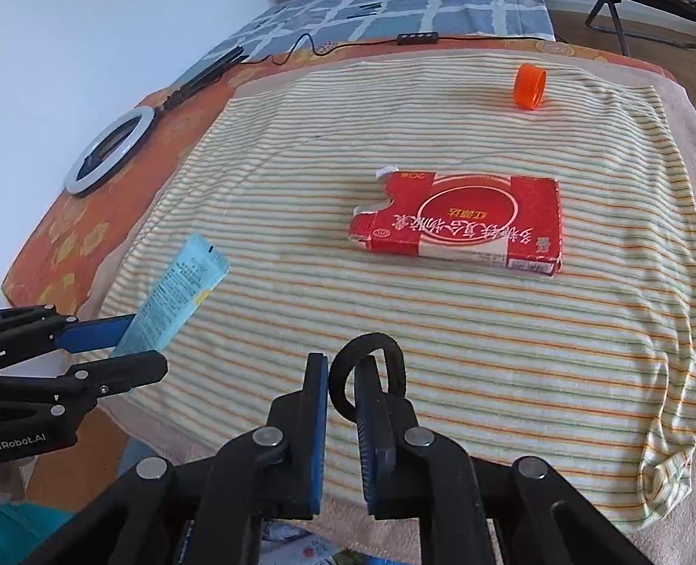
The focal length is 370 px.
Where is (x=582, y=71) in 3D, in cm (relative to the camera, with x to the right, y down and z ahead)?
(28.0, -24.3, 32.3)

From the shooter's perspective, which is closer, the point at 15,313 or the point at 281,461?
the point at 281,461

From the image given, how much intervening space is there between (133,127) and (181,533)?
829 mm

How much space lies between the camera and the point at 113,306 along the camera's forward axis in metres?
0.338

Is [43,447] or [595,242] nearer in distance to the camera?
[43,447]

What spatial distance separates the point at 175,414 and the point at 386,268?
0.642ft

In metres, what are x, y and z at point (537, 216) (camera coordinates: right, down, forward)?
(0.133, -0.045, 0.235)

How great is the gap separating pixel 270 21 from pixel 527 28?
82.8cm

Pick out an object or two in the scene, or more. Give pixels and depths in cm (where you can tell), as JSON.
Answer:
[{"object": "orange cap", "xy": [530, 86], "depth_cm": 29.3}, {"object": "striped blanket", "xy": [452, 330], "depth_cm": 23.0}, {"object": "torn red carton", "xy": [465, 224], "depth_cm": 24.7}, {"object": "tube", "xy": [176, 294], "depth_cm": 19.0}, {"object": "ring light", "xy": [110, 151]}]

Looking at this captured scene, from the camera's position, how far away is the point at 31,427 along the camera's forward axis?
0.329ft

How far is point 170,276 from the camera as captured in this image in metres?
0.197

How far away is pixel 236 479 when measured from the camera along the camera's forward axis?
63 millimetres

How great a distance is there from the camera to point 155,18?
0.772m

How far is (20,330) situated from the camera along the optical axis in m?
0.155

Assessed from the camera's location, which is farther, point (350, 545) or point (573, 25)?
point (573, 25)

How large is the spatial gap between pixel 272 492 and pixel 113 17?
112.3 centimetres

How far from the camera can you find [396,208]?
0.890 ft

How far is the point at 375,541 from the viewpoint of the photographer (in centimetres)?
17.6
